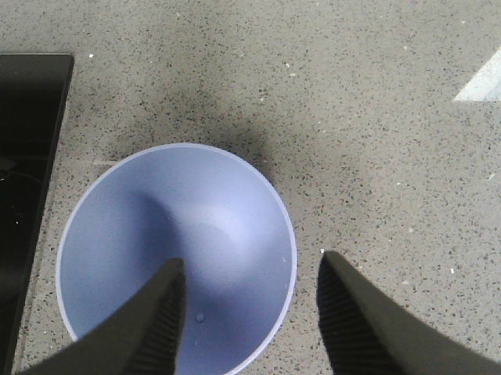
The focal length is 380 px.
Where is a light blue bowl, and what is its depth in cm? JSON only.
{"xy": [190, 202], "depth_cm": 29.7}
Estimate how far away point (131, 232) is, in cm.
29.3
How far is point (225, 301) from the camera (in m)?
0.284
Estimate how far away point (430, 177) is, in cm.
31.2
